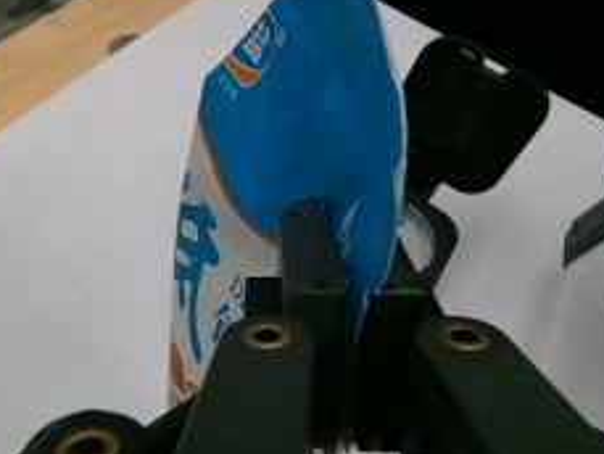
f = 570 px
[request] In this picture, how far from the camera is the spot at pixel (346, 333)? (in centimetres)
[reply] 8.4 centimetres
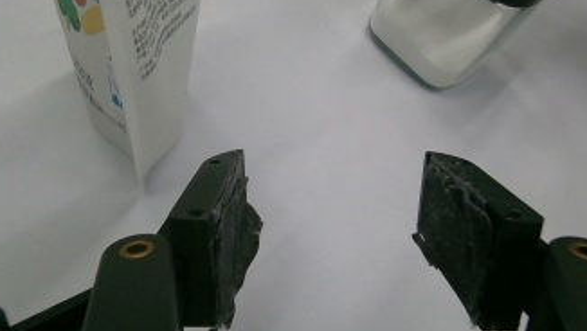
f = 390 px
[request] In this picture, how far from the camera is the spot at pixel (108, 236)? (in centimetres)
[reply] 14.7 centimetres
